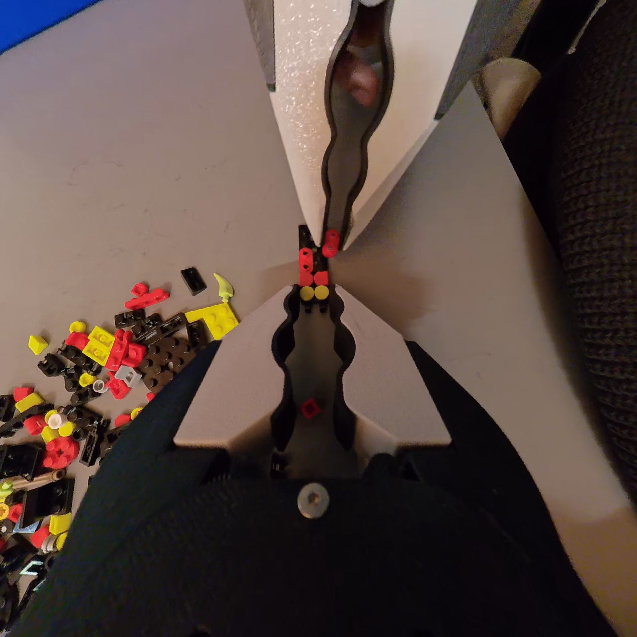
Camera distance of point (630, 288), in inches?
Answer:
That's 4.1in.
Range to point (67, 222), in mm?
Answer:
Roughly 174mm from the viewpoint.
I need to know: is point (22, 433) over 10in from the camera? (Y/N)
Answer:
N
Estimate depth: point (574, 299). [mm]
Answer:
Roughly 121mm.
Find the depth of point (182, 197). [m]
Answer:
Depth: 0.173m.
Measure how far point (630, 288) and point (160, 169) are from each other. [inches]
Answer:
That's roughly 10.0in.
